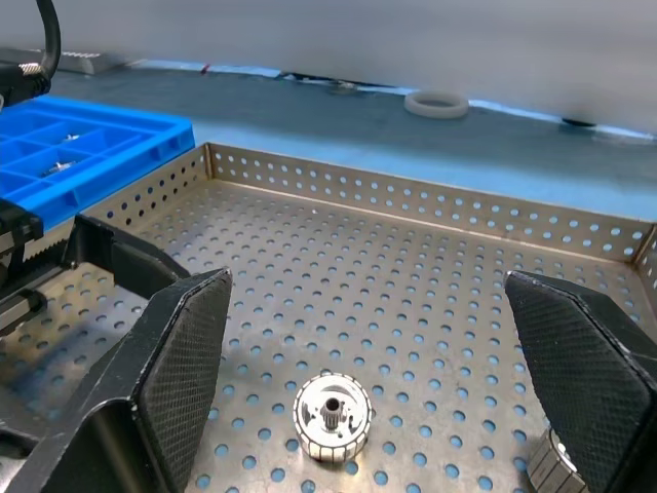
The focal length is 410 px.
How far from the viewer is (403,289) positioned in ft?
0.950

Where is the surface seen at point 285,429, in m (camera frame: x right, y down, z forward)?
(-0.019, 0.091, 0.200)

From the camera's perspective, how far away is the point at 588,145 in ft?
1.694

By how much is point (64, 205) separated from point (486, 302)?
0.300 metres

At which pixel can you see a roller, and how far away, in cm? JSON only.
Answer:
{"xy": [333, 415], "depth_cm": 17.7}

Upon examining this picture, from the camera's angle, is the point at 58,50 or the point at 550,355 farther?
the point at 58,50

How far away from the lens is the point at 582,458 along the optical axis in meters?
0.071

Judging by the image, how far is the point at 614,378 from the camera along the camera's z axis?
64mm

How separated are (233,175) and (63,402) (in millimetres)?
259

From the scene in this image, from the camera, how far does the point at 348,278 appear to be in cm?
29.7

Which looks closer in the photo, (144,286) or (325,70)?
(144,286)

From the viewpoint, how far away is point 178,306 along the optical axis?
0.252 ft

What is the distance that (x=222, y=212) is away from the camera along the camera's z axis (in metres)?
0.368

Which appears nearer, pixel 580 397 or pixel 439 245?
pixel 580 397

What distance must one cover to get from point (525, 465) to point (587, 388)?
0.151 meters

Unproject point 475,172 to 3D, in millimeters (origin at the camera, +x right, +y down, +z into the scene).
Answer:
(170, -84, 446)

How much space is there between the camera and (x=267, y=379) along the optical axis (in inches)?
8.88

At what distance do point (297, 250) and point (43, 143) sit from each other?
0.283 meters
